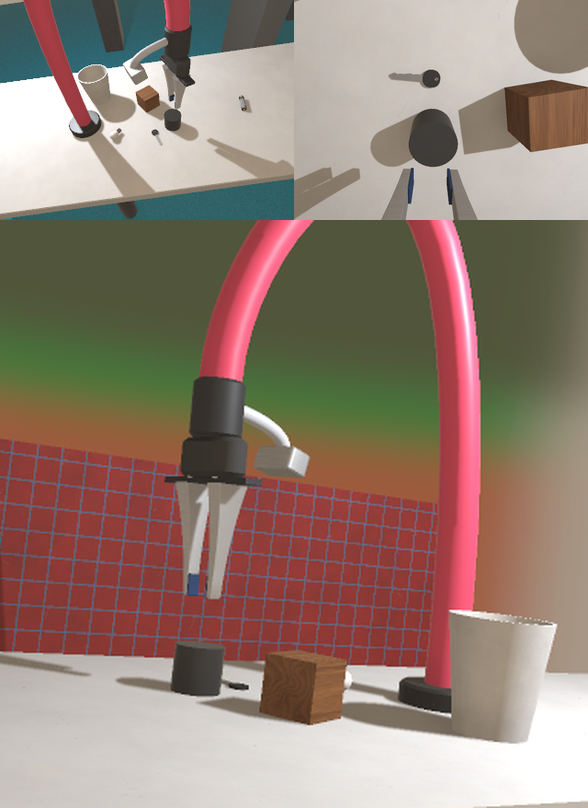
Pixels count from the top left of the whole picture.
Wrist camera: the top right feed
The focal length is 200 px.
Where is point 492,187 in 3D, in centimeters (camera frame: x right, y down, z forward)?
(6.3, 9.3, 24.9)

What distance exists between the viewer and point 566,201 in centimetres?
26.2

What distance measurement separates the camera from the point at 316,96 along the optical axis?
0.661 ft

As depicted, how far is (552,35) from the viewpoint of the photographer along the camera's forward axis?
20.4cm

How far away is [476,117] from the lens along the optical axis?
0.728 ft

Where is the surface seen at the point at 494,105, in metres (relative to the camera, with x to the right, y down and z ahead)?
(0.058, -0.005, 0.220)

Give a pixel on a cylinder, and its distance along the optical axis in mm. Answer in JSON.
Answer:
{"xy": [432, 138], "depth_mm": 179}

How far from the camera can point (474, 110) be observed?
0.720 ft

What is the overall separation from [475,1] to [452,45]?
0.046 metres

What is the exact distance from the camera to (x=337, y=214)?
244 millimetres

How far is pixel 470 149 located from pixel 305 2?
0.747ft

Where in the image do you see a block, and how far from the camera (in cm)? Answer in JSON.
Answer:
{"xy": [548, 114], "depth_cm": 17.2}

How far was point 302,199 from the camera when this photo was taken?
235 millimetres

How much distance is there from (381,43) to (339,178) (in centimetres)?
16.6

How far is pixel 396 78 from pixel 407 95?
0.86 inches

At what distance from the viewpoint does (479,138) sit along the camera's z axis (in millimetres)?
229

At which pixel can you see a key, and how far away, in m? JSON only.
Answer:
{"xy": [423, 78], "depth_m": 0.202}
